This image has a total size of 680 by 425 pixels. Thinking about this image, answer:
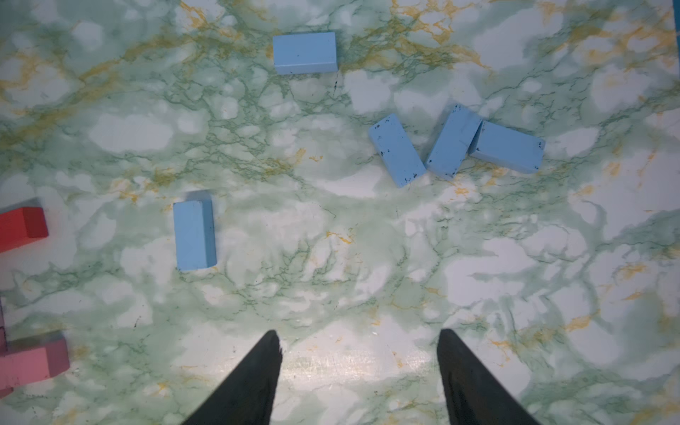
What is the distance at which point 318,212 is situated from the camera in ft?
0.768

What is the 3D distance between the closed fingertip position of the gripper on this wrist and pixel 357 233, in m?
0.141

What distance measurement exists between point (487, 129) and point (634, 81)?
0.564ft

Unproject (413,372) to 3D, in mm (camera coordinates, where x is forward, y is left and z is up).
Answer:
(228, -58, -147)

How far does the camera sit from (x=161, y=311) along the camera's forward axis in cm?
23.1

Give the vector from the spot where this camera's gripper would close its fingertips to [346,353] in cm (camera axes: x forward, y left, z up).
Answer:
(13.4, 0.7, -8.1)

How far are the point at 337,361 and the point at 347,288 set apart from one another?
0.066m

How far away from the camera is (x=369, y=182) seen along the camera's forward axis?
9.31 inches

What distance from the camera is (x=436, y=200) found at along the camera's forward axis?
0.236m

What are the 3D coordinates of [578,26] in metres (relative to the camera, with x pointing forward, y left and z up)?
(0.245, -0.233, 0.176)

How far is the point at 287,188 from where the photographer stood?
235 mm

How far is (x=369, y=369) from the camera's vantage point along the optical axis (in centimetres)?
22.8

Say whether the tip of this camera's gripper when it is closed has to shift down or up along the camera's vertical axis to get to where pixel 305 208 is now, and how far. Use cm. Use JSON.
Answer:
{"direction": "up", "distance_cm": 5.1}

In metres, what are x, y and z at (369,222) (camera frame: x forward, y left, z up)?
(0.234, -0.016, -0.013)

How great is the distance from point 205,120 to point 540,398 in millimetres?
414

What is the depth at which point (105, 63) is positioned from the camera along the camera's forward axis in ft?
0.793

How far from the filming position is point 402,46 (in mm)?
243

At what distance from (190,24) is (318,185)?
8.05 inches

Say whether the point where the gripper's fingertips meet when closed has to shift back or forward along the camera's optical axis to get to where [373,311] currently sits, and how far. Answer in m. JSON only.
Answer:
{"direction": "forward", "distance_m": 0.135}

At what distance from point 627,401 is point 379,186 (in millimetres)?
306

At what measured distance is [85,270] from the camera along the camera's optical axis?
0.765 ft

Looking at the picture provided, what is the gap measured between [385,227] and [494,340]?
146mm
